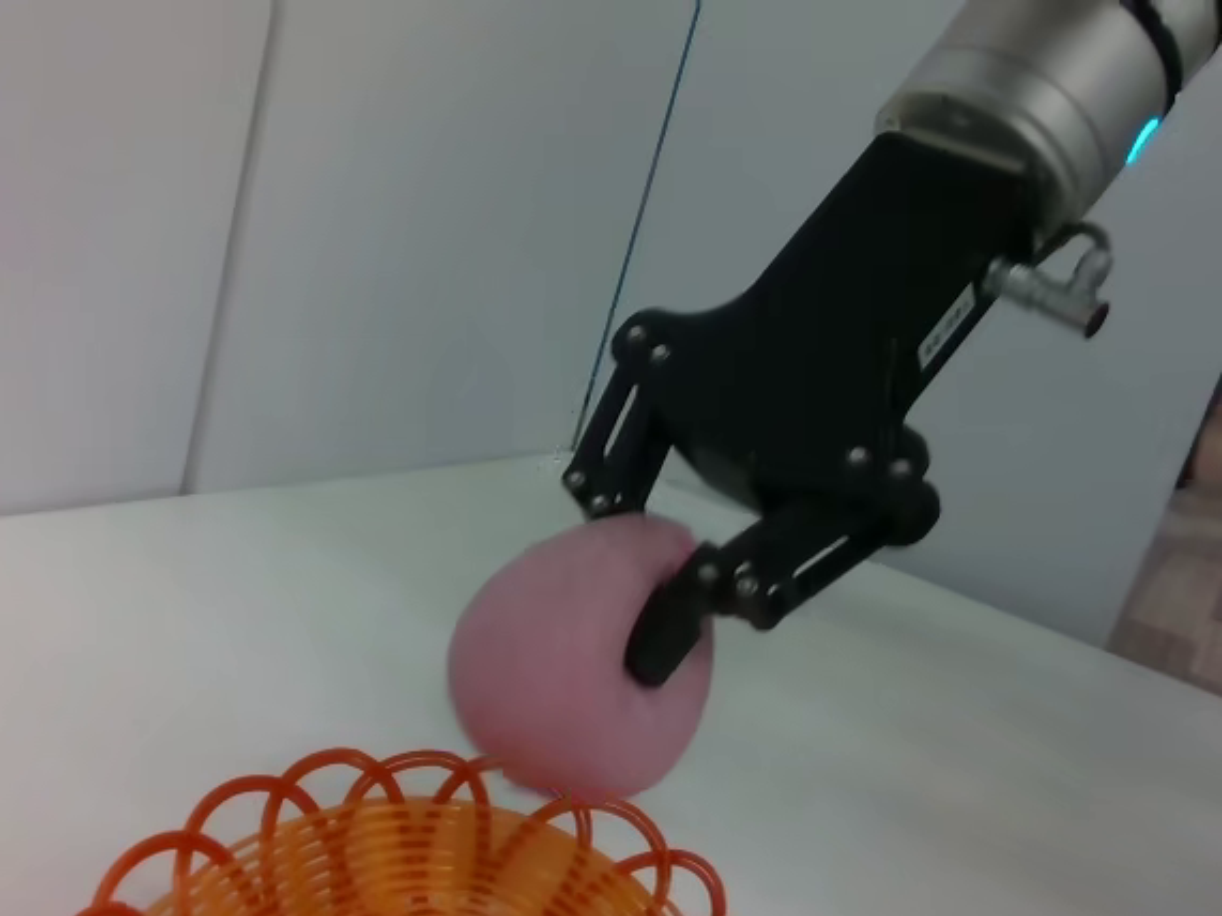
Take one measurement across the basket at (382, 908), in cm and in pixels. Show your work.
Physical span ≈ 14.1 cm
Edge pixels: (99, 888), (722, 888)
Apparent span = 722 − 99 = 623 px
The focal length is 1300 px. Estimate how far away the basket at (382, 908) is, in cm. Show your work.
Distance = focal length × physical span ÷ apparent span = 1300 × 14.1 ÷ 623 = 29.4 cm
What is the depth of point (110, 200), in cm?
51.2
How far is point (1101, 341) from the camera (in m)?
0.749
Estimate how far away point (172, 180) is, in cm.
53.2
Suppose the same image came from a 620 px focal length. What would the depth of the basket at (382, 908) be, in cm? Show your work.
Distance = focal length × physical span ÷ apparent span = 620 × 14.1 ÷ 623 = 14.0 cm
